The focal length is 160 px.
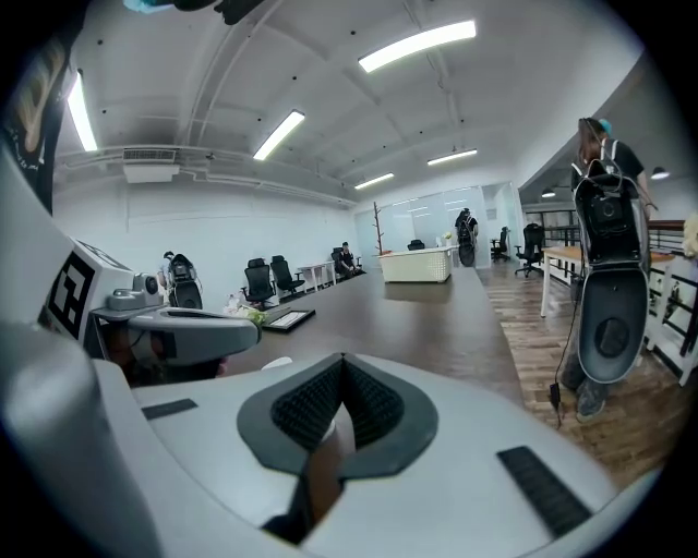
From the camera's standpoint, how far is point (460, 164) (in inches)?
141.21

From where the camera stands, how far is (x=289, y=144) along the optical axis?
3.154m

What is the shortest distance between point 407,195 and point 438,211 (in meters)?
1.129

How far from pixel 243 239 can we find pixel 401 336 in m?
3.919

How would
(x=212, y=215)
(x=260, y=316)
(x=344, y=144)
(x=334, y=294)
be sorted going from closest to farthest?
(x=260, y=316) → (x=334, y=294) → (x=212, y=215) → (x=344, y=144)

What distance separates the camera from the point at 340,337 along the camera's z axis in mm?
376

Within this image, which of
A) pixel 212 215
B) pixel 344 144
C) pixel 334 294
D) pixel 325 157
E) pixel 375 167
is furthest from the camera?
pixel 375 167

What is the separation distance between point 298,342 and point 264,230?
397.1cm

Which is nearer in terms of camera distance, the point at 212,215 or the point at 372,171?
the point at 212,215

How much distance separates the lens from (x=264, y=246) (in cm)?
363.1

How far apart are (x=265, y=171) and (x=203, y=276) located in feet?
8.886

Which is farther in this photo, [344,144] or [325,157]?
[325,157]

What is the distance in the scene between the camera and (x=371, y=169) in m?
4.703

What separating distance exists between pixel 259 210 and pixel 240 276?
1.626 meters

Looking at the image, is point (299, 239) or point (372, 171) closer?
point (299, 239)

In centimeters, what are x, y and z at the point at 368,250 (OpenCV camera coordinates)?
(73.1, -89.0, 575.1)

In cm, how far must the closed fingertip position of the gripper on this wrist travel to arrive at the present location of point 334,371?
1.4

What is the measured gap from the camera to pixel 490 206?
357.1 cm

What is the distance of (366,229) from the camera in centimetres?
570.1

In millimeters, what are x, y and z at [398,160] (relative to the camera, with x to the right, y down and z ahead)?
(1552, -3474, 4297)

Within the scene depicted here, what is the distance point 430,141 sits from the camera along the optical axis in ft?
10.895

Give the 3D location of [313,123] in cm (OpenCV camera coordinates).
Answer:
(-69.8, -314.0, 266.5)

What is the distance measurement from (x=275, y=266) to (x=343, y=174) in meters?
3.604

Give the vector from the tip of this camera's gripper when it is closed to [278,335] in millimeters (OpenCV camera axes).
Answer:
(-184, 114, 318)

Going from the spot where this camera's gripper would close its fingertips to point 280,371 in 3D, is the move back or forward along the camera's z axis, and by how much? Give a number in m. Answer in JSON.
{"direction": "back", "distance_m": 0.028}

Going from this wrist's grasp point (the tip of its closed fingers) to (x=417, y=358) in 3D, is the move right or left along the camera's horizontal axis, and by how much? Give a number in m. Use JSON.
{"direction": "right", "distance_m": 0.127}

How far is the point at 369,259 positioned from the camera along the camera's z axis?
574.6cm
